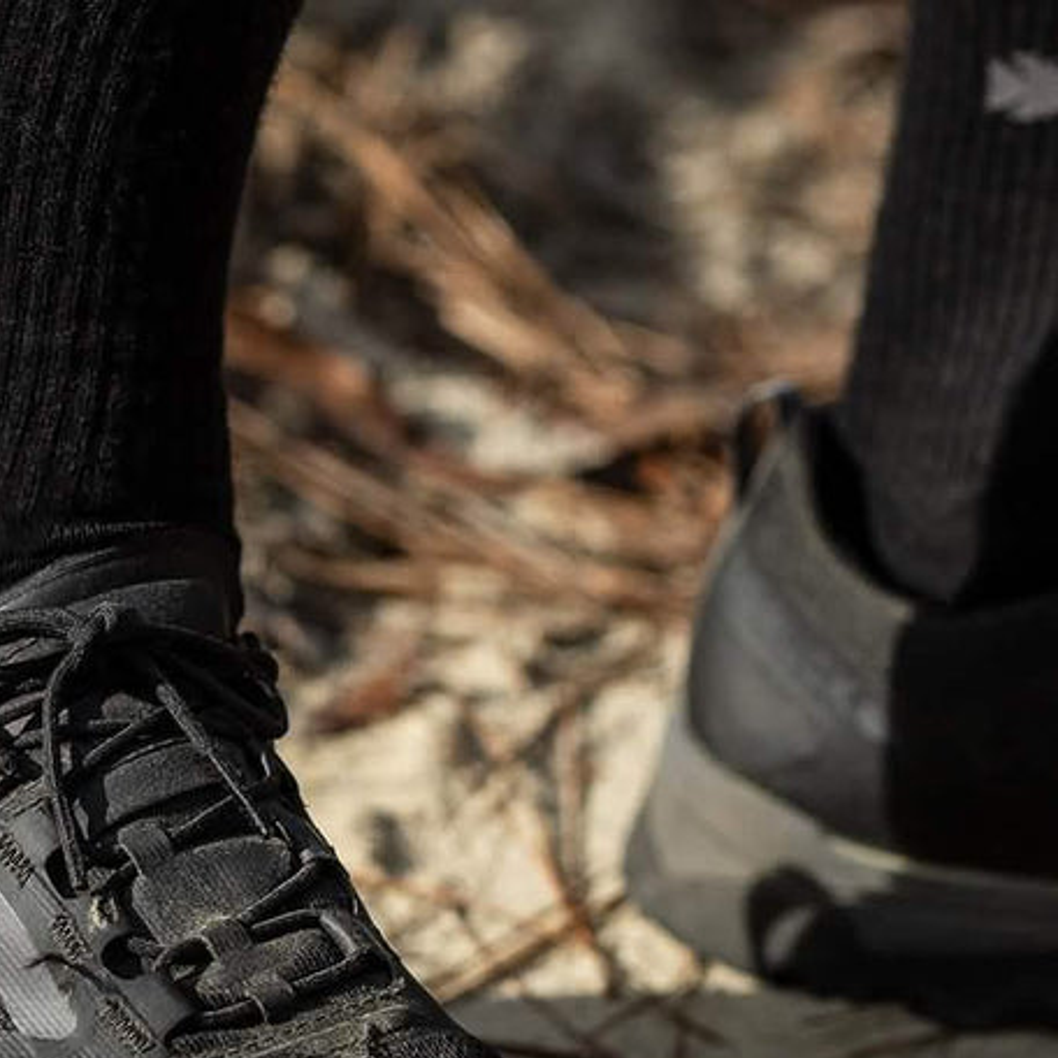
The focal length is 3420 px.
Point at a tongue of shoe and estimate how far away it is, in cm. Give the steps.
Location: (175, 764)
Endpoints: (87, 555), (286, 1001)
Apparent span = √((286 − 87)² + (1001 − 555)²) = 488 px
Physical span ≈ 9.5 cm
Depth = focal length × physical span ÷ apparent span = 3420 × 9.5 ÷ 488 = 66.6 cm
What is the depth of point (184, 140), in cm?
66.9
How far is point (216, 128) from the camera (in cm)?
67.3
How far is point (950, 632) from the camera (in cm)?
87.7
